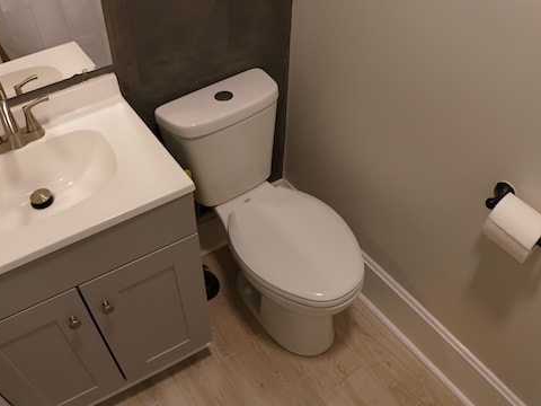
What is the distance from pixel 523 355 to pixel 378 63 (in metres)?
0.86

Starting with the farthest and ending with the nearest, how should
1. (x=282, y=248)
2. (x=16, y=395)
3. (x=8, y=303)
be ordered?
1. (x=282, y=248)
2. (x=16, y=395)
3. (x=8, y=303)

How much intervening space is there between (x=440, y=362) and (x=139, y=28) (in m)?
1.37

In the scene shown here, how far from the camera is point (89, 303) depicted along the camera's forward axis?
4.07 ft

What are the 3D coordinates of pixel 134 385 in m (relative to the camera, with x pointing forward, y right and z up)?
(1.64, -0.43, -0.58)

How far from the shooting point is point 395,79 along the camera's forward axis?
4.53ft

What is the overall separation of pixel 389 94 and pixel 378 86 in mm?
44

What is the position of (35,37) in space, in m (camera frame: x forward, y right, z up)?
(1.27, -0.59, 0.41)

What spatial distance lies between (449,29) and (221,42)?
2.20ft

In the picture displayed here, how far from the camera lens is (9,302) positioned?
1.09m

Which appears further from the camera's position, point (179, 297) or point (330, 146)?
point (330, 146)

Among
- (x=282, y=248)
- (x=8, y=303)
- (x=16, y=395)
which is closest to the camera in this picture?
(x=8, y=303)

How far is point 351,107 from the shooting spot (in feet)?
5.18

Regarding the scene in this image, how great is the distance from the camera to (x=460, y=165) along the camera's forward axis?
1.31 m

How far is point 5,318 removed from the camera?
111 centimetres

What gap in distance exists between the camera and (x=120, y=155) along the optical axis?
4.08ft

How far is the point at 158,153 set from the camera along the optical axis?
4.05 ft

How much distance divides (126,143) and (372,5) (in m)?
0.72

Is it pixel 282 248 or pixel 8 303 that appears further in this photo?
pixel 282 248

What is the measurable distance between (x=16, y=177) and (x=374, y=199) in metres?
1.05

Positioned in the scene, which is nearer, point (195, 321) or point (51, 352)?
point (51, 352)

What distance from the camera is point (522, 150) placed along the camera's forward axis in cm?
115

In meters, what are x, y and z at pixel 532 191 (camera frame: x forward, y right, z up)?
(1.17, 0.57, 0.03)
